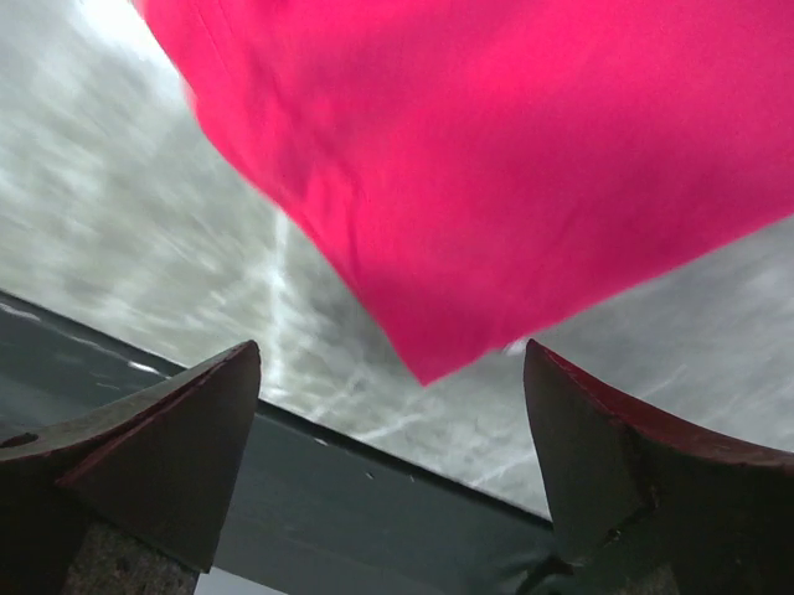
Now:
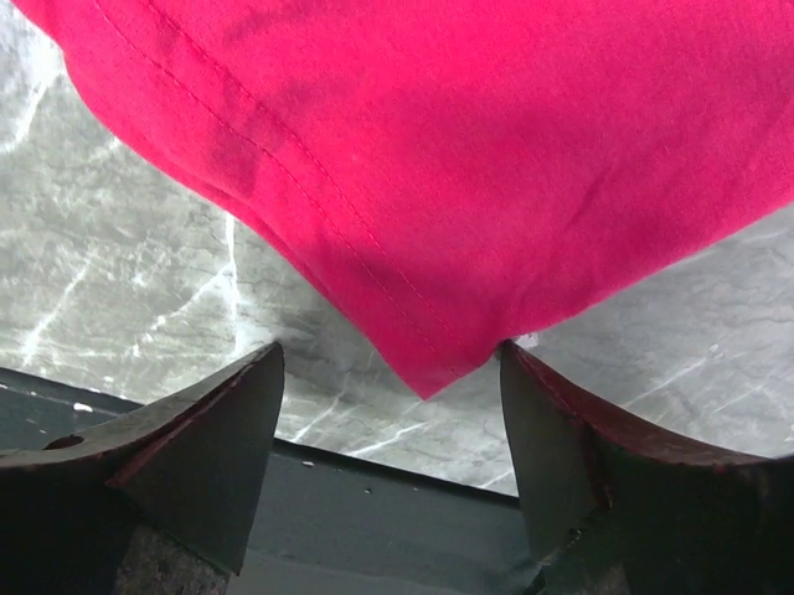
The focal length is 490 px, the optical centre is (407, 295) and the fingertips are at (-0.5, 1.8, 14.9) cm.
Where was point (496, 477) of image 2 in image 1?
[485, 476]
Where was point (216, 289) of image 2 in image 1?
[266, 277]
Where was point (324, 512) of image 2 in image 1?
[329, 492]
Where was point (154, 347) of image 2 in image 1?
[208, 320]
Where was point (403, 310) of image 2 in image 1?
[412, 309]
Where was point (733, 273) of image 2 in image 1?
[691, 303]
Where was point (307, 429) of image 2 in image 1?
[322, 409]
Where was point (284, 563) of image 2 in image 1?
[289, 539]
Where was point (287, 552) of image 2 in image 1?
[292, 528]
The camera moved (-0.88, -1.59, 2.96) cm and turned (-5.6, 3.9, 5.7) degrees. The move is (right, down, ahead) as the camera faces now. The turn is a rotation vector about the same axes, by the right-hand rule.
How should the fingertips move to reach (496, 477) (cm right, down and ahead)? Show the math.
Same point in image 1: (485, 476)
Lens distortion: small
Without the rotation = (485, 476) rotated by (5.6, -3.9, -5.7) degrees = (464, 415)
Disparity in y = 415 − 477 = -62 px
Pixels from centre = 415 − 295 = 120 px
Depth = (focal length × move down − pixels from centre × move ahead) / disparity = (490 × (-1.59) − 120 × 2.96) / (-62) = (-779.1 − 355.2) / (-62) = -1134.3 / (-62) = 18.3 cm
Right of the camera = (x − centre x) × depth / focal length = (496 − 407) × 18.3 / 490 = 3.3 cm
Down from the camera = (y − centre y) × depth / focal length = (477 − 295) × 18.3 / 490 = 6.8 cm
From the fingertips = (right, down, depth) − fingertips = (3.3, 6.8, 18.3) − (-0.5, 1.8, 14.9) = (3.8, 5.0, 3.4) cm
If I closed now, would that point be between the fingertips? no
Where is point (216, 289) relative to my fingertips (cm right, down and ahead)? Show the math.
Same point in image 1: (266, 277)
Lens distortion: small
Without the rotation = (266, 277) rotated by (5.6, -3.9, -5.7) degrees = (224, 244)
Disparity in y = 244 − 289 = -45 px
Pixels from centre = 244 − 295 = -51 px
Depth = (focal length × move down − pixels from centre × move ahead) / disparity = (490 × (-1.59) − (-51) × 2.96) / (-45) = (-779.1 − (-150.96)) / (-45) = -628.14 / (-45) = 14.0 cm
Right of the camera = (x − centre x) × depth / focal length = (216 − 407) × 14.0 / 490 = -5.5 cm
Down from the camera = (y − centre y) × depth / focal length = (289 − 295) × 14.0 / 490 = -0.2 cm
From the fingertips = (right, down, depth) − fingertips = (-5.5, -0.2, 14.0) − (-0.5, 1.8, 14.9) = (-5.0, -2.0, -0.9) cm
If I closed now, would that point be between the fingertips? no
